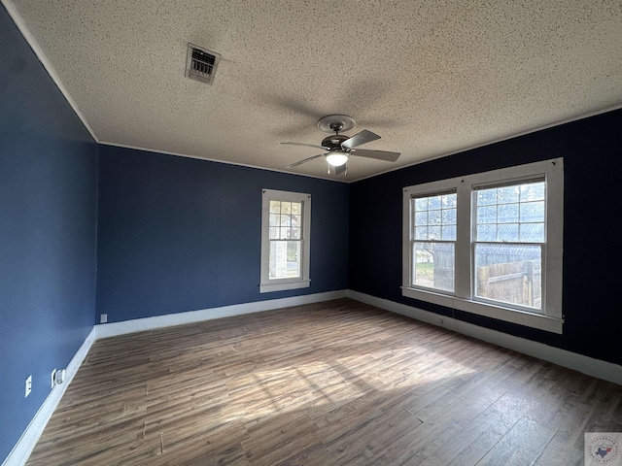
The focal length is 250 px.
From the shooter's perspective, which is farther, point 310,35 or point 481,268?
point 481,268

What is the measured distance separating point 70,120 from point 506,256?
16.1ft

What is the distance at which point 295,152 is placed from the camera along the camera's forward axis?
12.1 ft

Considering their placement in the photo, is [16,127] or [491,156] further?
[491,156]

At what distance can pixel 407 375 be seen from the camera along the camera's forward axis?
2.46 meters

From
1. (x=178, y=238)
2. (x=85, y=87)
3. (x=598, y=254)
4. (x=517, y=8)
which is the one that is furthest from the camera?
(x=178, y=238)

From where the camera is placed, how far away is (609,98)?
7.27ft

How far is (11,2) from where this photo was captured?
1313mm

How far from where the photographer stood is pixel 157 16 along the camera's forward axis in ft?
4.51

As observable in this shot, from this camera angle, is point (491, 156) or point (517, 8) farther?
point (491, 156)

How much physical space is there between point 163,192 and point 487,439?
14.6 ft

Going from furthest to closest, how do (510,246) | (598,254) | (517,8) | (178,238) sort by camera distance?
(178,238), (510,246), (598,254), (517,8)

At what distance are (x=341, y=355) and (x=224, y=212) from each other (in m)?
2.86

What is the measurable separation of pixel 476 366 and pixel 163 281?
415 cm

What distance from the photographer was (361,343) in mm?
3207

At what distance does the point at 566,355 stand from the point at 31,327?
4.67 m

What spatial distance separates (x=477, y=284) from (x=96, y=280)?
16.8 ft

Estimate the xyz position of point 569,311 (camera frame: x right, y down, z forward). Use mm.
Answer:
(2722, 825, 2625)

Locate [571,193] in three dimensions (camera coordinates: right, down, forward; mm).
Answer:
(2746, -414, 2619)

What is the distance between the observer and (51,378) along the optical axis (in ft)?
6.28

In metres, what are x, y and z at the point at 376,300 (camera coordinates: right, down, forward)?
(1.29, 1.33, 4.88)

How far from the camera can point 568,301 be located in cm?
263

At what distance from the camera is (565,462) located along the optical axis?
151 centimetres
